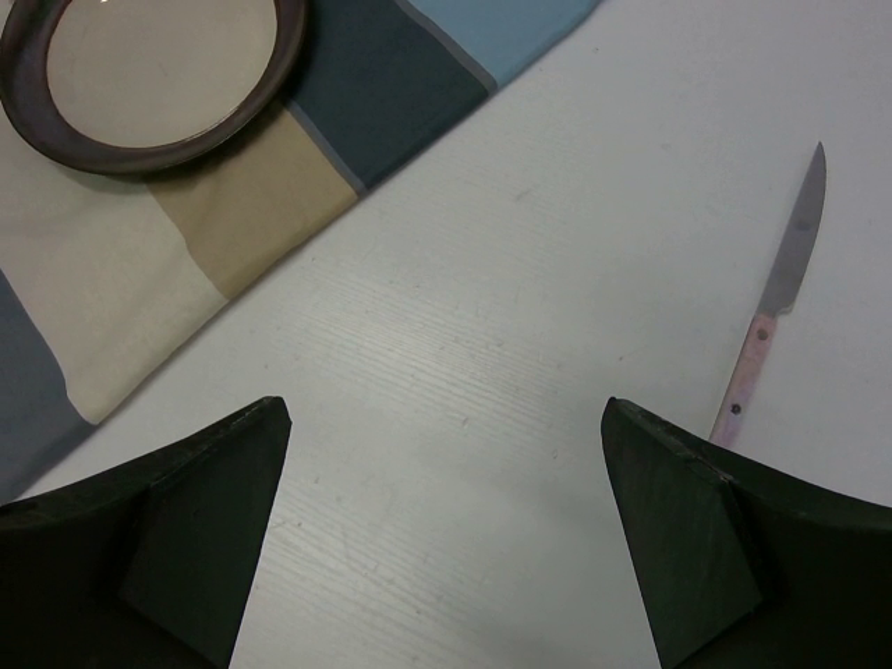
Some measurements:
If the image were mistakenly rotated a full 360 degrees, which side of centre would the placemat near <116, 265> land on, right or left? -> left
Suppose the picture is rotated 270 degrees counterclockwise. Is the placemat near <116, 265> then in the bottom or top half? -> top
